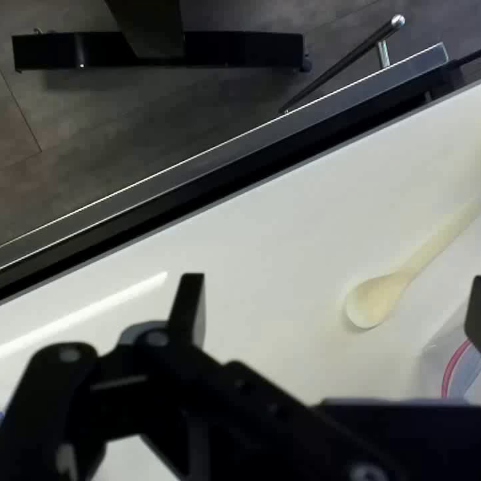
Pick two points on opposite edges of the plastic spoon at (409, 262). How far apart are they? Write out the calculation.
Real size ~ 13.5 cm
Edge pixels: (351, 321), (470, 202)
Apparent size = sqrt((470 - 351)**2 + (321 - 202)**2) = 168 px
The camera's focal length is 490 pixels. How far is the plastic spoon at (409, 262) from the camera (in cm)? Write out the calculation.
Depth = focal length * real size / apparent size = 490 * 13.5 / 168 = 39.4 cm
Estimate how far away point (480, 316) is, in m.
0.15
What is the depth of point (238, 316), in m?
0.39
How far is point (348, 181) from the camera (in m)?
0.38
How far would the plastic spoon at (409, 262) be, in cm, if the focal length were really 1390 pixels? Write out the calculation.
Depth = focal length * real size / apparent size = 1390 * 13.5 / 168 = 111.7 cm
